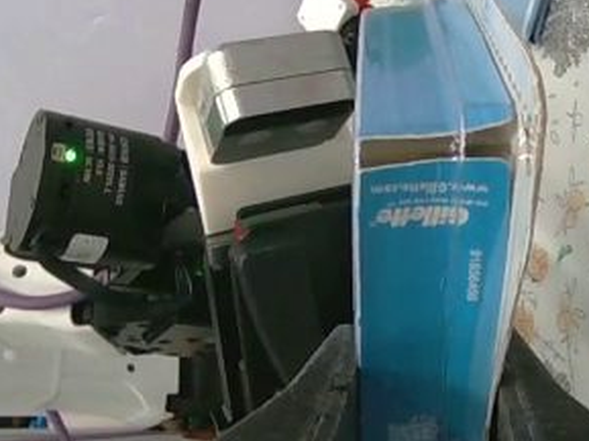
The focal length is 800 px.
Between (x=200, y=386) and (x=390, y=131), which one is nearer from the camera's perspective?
(x=390, y=131)

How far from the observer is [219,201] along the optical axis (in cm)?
26.9

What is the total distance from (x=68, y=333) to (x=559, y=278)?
0.245 m

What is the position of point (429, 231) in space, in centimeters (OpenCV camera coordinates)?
(1.8, 0.2, 10.7)

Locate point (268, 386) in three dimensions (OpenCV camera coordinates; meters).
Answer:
(-0.008, 0.056, 0.273)

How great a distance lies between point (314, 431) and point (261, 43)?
165 mm

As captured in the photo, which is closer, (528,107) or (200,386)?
(528,107)

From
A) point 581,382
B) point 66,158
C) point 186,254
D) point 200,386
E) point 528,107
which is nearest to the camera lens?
point 528,107

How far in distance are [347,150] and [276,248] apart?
4.5 centimetres

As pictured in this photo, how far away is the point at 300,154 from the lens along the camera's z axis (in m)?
0.270

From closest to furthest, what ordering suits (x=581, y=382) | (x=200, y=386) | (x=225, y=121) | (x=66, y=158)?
1. (x=225, y=121)
2. (x=66, y=158)
3. (x=581, y=382)
4. (x=200, y=386)

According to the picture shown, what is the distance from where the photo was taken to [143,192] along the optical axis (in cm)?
32.2

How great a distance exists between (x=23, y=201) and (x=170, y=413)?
13.01 inches

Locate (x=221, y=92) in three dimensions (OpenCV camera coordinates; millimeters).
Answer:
(-20, -36, 234)

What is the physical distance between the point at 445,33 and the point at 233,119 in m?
0.111

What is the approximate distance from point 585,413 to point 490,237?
0.085 ft

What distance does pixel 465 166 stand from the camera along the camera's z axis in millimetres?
103

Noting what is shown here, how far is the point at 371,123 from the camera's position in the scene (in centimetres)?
10.8

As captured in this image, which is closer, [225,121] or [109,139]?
[225,121]

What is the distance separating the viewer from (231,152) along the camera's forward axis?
0.253 meters

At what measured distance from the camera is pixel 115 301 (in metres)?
0.374

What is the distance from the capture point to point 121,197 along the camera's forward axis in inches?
12.49

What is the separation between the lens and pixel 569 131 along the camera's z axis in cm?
39.6
